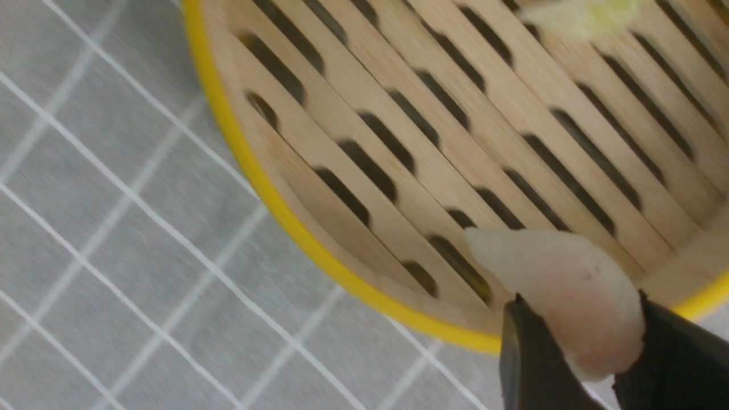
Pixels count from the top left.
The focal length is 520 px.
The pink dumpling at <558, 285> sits 0.111 metres from the camera.
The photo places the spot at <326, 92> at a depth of 0.203 metres.
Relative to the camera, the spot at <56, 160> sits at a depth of 0.236 metres.
